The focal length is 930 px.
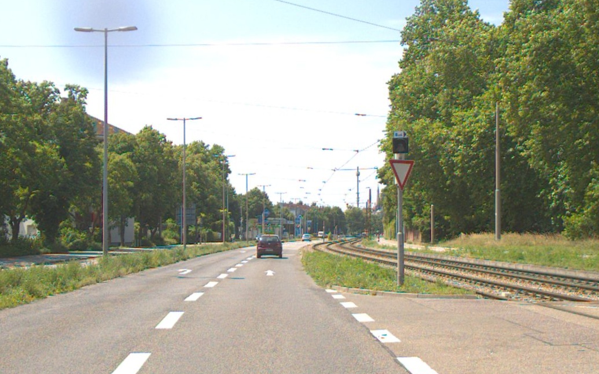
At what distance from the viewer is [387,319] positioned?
16.2 metres

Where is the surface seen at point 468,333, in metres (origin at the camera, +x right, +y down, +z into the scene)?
(2.42, 2.00, 13.37)

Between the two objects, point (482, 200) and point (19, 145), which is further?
point (482, 200)

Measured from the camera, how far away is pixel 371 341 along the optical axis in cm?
1296

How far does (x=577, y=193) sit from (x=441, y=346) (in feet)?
174

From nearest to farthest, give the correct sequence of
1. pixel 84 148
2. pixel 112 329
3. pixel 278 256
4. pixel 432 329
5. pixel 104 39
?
pixel 432 329 → pixel 112 329 → pixel 104 39 → pixel 278 256 → pixel 84 148

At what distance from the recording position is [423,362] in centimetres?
1073

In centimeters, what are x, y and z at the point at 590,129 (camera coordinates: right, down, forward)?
(1881, -353, 6102)

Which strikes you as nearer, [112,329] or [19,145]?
[112,329]

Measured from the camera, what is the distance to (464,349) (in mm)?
11660

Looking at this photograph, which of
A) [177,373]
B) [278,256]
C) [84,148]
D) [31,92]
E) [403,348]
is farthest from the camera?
[84,148]

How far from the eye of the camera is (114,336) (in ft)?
45.8

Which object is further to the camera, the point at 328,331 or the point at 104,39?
the point at 104,39

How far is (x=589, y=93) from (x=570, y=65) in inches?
83.9

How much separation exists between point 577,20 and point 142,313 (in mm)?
48535

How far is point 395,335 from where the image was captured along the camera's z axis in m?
13.7

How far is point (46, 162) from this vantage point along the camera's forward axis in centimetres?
6755

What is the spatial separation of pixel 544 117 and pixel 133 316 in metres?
51.7

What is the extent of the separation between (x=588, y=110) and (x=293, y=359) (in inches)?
2246

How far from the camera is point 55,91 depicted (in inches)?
3030

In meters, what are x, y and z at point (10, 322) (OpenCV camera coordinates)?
(-5.15, 2.30, 16.48)

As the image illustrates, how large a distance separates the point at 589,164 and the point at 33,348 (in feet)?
170

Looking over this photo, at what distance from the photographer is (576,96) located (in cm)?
5981
